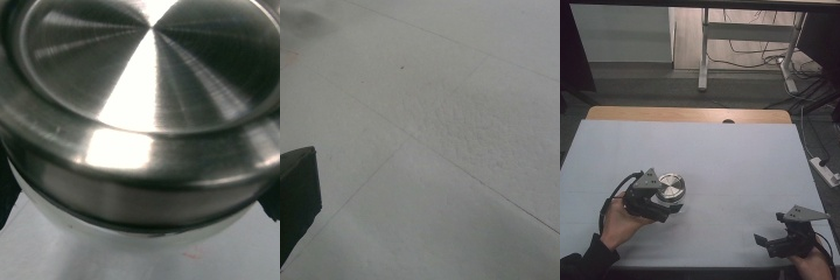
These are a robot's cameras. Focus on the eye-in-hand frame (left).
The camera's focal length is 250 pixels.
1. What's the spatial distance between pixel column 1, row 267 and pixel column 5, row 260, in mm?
approx. 4 millimeters
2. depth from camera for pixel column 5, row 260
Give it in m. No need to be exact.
approx. 0.15 meters
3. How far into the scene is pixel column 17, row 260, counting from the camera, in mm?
approx. 151 millimeters
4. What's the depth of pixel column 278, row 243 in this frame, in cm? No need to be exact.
approx. 19 centimeters
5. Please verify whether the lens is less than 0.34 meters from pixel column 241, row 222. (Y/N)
Y
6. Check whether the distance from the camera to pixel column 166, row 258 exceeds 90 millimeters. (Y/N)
Y
